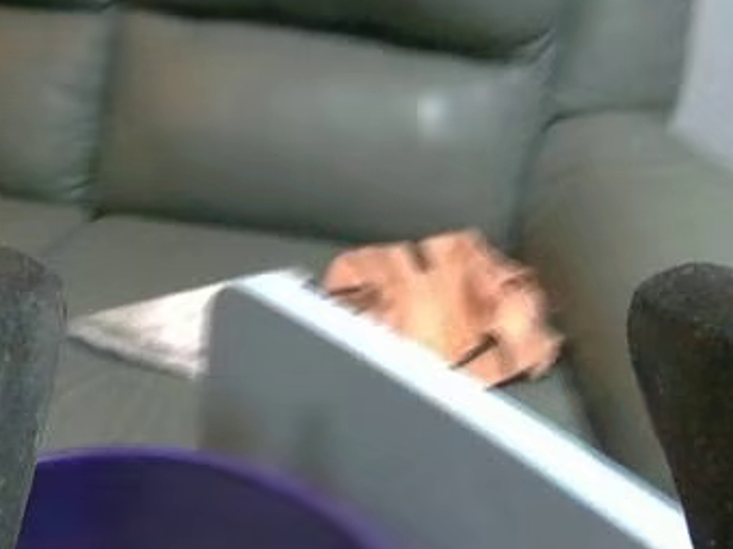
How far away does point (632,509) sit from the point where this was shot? approx. 0.374 meters
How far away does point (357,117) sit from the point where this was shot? approx. 0.958 meters
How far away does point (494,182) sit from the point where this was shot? approx. 0.980 meters
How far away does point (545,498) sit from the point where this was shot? approx. 0.390 meters
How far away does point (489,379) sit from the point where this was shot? approx. 0.789 meters
